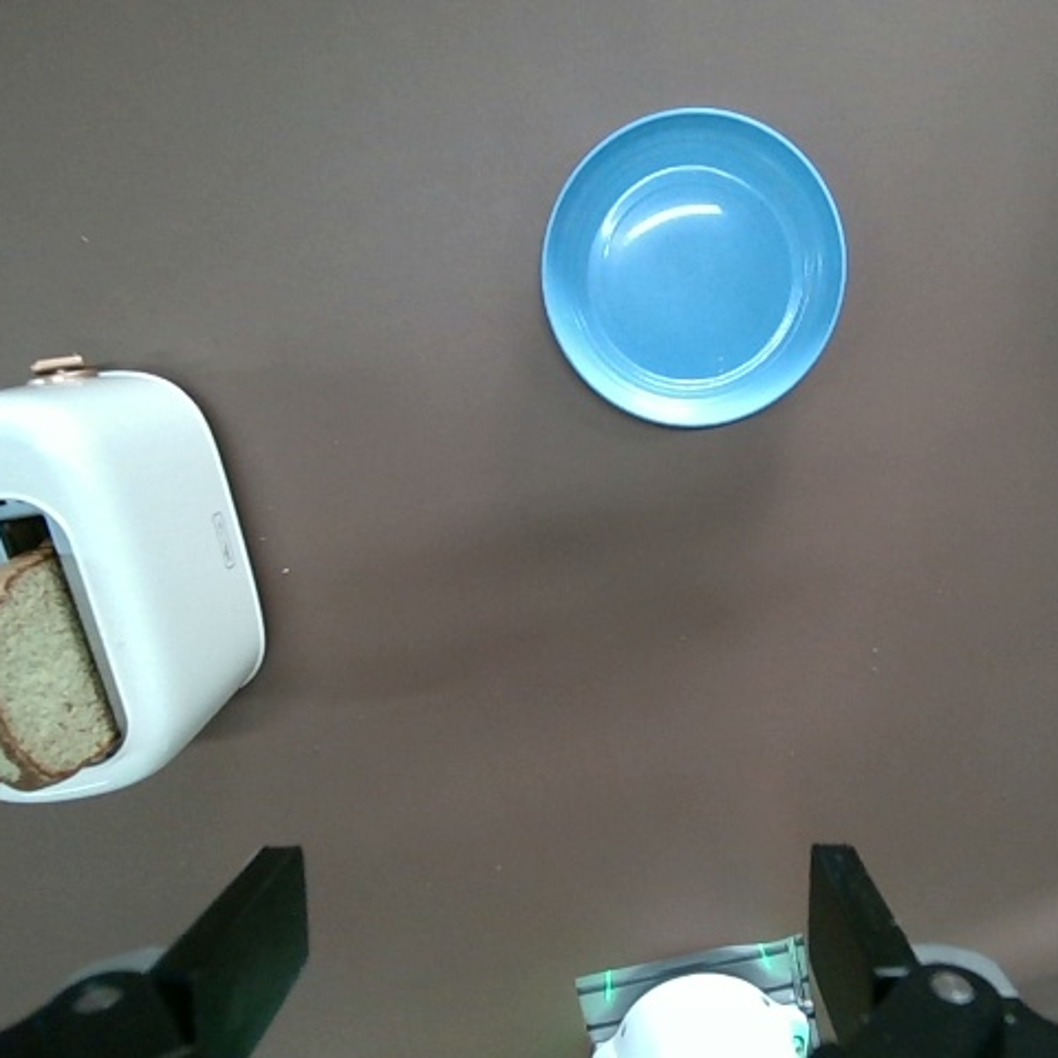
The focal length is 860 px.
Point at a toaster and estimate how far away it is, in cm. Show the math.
Pixel: (87, 461)
Edges: (15, 389), (153, 771)
Size in the image = sqrt((153 - 15)^2 + (771 - 389)^2) = 406 px
Actual size: about 21.5 cm
Depth = focal length * actual size / size in the image = 860 * 21.5 / 406 = 45.5 cm
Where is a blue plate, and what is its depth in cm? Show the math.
Pixel: (693, 270)
Edges: (694, 109), (694, 426)
Size in the image = 426 - 109 = 317 px
Actual size: about 19.8 cm
Depth = focal length * actual size / size in the image = 860 * 19.8 / 317 = 53.7 cm
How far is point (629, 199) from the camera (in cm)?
55.5
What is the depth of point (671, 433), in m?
0.60
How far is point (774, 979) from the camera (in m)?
0.73
